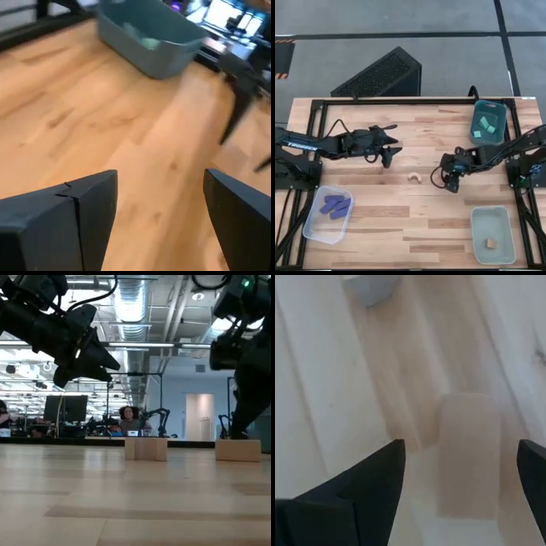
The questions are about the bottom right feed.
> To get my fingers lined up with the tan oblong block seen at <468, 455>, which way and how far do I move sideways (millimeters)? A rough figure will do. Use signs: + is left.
-6
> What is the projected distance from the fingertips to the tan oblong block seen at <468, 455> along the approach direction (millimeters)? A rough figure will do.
29
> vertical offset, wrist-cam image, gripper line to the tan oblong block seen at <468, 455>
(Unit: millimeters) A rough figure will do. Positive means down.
19
